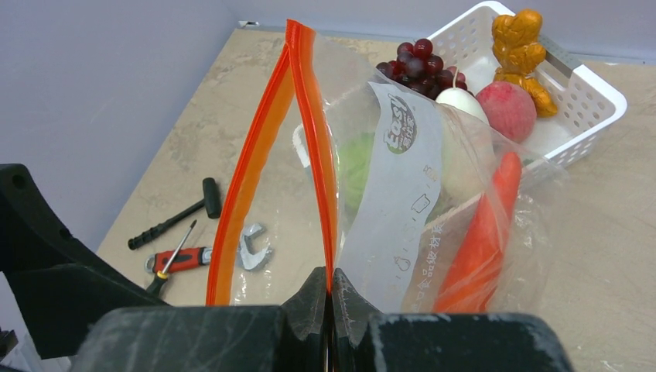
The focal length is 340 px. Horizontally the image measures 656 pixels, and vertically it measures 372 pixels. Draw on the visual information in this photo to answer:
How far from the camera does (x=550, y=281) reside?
33.8 centimetres

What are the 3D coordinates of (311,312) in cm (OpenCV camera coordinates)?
(-0.6, 3.2, 8.6)

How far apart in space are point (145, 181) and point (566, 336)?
2.370ft

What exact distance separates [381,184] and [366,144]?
2.0cm

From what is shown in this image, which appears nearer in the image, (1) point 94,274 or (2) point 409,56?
(1) point 94,274

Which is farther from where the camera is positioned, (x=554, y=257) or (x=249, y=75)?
(x=249, y=75)

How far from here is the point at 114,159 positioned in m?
0.661

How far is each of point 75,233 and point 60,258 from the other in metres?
0.611

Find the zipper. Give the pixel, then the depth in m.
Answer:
(247, 194), 0.151 m

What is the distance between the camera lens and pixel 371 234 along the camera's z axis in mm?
157

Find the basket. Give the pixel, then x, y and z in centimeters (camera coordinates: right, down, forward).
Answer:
(599, 97), at (24.7, -8.6, 30.8)

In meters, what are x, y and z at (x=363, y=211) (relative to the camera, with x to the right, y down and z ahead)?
(0.013, 0.010, 0.154)

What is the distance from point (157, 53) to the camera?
2.174 ft

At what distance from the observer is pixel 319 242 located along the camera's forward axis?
0.463 meters

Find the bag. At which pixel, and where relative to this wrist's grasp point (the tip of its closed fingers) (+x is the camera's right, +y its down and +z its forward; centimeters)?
(394, 194), offset (3.2, -3.4, 1.6)

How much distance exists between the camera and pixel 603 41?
398 millimetres

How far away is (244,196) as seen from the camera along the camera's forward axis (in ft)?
0.491

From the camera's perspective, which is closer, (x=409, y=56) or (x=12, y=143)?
(x=409, y=56)

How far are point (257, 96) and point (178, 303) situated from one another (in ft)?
1.259

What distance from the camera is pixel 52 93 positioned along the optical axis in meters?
0.553
